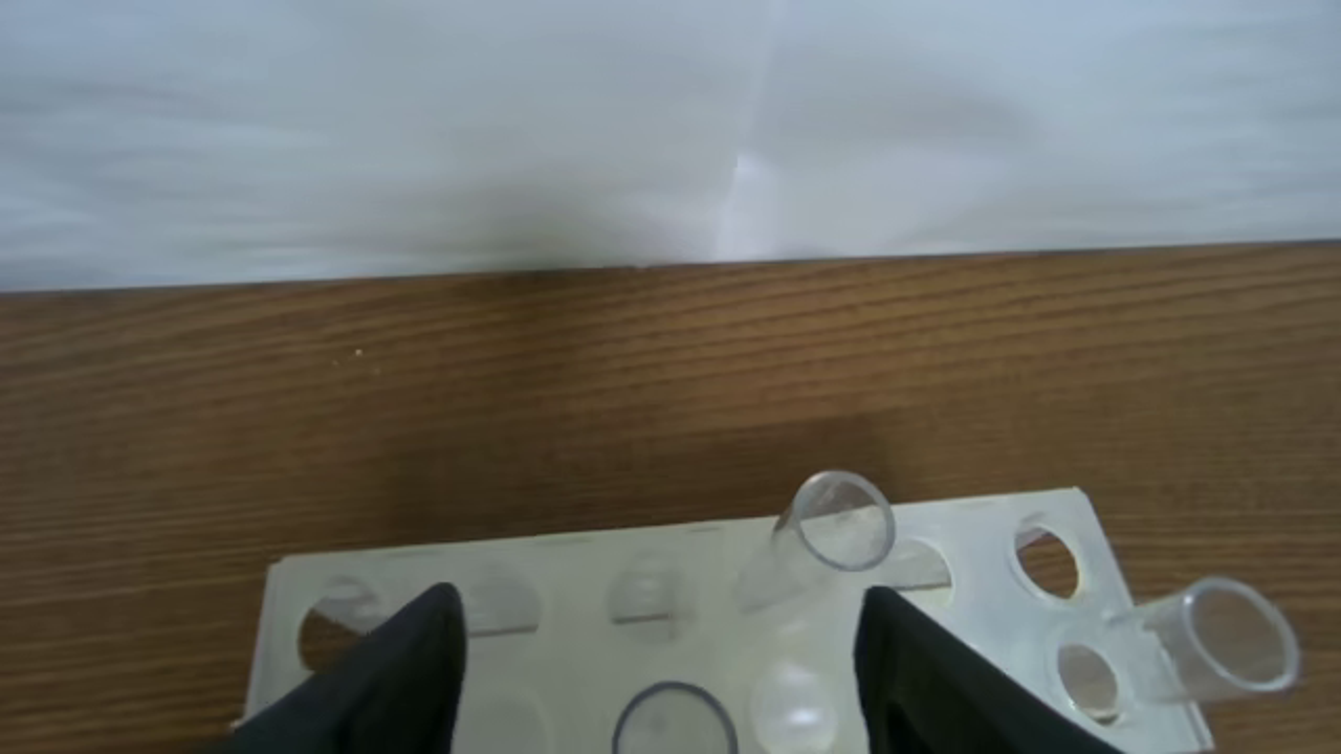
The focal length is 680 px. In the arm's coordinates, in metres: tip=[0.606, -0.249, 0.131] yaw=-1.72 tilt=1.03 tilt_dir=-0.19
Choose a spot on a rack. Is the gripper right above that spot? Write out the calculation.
Rack: pixel (566, 604)
Where the gripper would land: (644, 680)
Error right in the picture ≈ -0.017 m
Error up in the picture ≈ 0.014 m
Picture right, in the arm's axes = (cos(yaw), sin(yaw)) = (cos(-1.72), sin(-1.72)) = (-0.149, -0.989)
Picture up, in the arm's axes = (-sin(yaw), cos(yaw)) = (0.989, -0.149)
Move = error right × picture right + error up × picture up = -0.017 × (-0.149, -0.989) + 0.014 × (0.989, -0.149) = (0.016, 0.015) m
Target = tip + move = (0.606, -0.249) + (0.016, 0.015) = (0.622, -0.234) m
Distance to move = √(0.016² + 0.015²) = 0.022 m
Lined up (within 0.02 m)? 0.022 ≥ 0.02, so no
